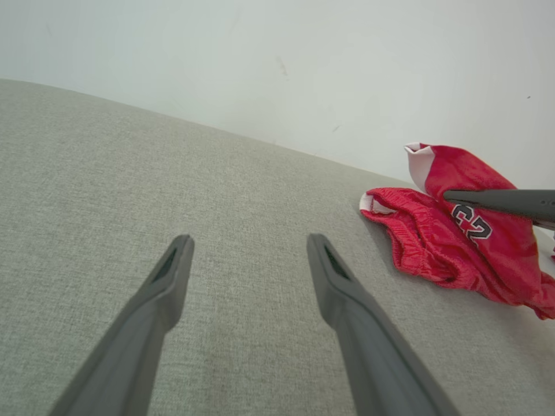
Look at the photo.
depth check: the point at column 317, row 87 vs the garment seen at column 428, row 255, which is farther The point at column 317, row 87
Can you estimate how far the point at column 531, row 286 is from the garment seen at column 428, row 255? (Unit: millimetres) 76 mm
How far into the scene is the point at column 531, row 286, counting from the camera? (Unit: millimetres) 236 mm
